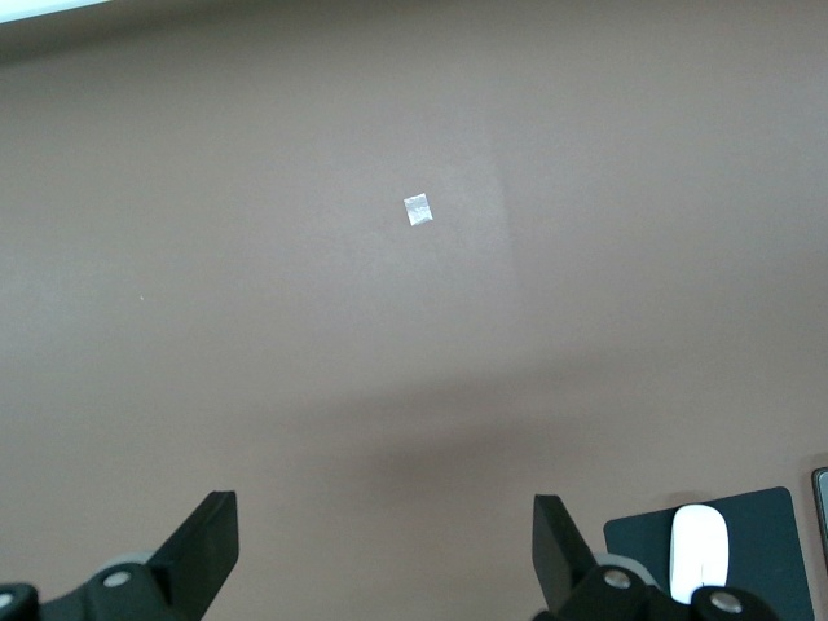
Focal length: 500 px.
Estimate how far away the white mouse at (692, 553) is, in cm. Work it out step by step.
Real span ≈ 6.2 cm
Opposite edges: (670, 553), (729, 553)
Span in the image = 729 − 670 = 59 px
Distance = focal length × real span ÷ span in the image = 500 × 6.2 ÷ 59 = 52.5 cm
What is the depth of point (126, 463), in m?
0.57
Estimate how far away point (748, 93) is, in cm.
51.7
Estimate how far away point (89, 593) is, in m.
0.10
